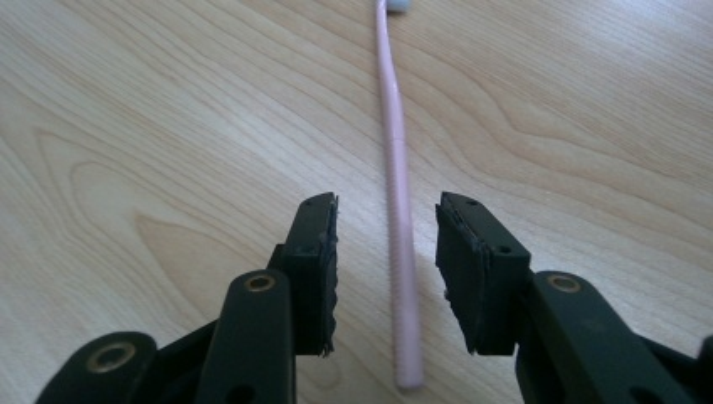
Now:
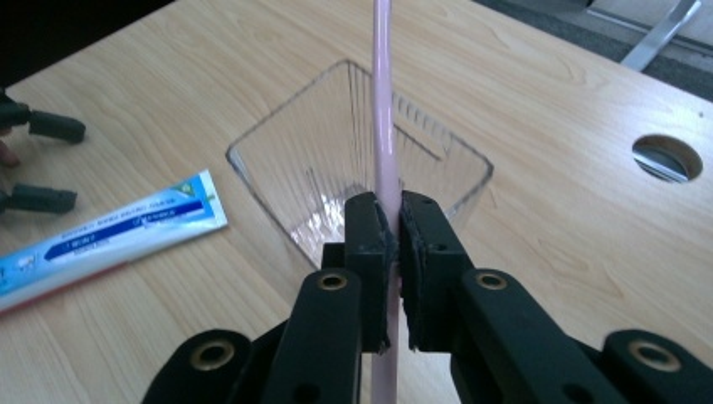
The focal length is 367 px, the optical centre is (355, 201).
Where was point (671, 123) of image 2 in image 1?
out of view
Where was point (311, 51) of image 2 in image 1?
out of view
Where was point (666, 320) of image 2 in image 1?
out of view
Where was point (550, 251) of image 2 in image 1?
out of view
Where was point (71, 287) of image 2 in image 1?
out of view
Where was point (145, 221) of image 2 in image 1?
out of view
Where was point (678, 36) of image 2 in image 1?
out of view
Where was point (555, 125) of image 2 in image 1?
out of view
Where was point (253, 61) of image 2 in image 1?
out of view
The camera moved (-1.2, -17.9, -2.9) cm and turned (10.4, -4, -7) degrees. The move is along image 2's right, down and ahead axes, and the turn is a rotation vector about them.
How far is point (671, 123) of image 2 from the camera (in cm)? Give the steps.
Same point in image 1: out of view, so can't triangulate
Depth: about 31.3 cm
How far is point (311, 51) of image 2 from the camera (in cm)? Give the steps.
Same point in image 1: out of view, so can't triangulate
Depth: about 39.9 cm
